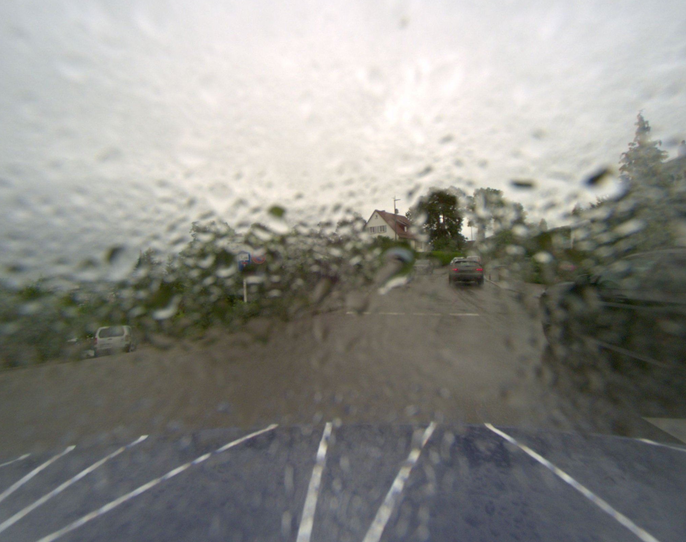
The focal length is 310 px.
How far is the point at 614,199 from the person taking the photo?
60.0 feet

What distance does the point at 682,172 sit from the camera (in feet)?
66.6

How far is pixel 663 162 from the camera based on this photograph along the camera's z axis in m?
18.9

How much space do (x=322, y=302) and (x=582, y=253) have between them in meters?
12.0

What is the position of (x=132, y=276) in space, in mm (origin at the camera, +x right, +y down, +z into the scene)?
(-41321, 994, 58775)

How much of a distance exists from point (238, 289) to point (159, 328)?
57.4 metres

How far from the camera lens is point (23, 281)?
14.5m

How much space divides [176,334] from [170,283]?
12212 millimetres

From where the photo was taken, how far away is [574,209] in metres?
76.1

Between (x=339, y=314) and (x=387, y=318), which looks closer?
(x=387, y=318)

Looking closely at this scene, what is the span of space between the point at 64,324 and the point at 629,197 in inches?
1249

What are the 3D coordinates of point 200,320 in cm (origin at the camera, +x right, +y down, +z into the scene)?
(-473, 164, 1003)

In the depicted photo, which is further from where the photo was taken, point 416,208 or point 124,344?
point 416,208

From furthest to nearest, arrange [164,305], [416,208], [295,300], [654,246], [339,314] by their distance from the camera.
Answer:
[416,208] > [164,305] > [654,246] > [295,300] > [339,314]

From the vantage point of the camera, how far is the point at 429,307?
37.2ft

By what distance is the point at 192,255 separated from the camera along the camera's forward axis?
75.2 metres

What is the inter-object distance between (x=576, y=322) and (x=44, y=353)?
879 inches

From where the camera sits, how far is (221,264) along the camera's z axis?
9.90 meters

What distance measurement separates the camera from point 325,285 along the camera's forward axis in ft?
43.4

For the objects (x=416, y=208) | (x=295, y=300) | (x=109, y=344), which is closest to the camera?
(x=295, y=300)

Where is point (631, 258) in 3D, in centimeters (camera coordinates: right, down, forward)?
(1218, -51, 1366)

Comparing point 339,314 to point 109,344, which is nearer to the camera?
point 339,314

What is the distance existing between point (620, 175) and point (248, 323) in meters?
24.2
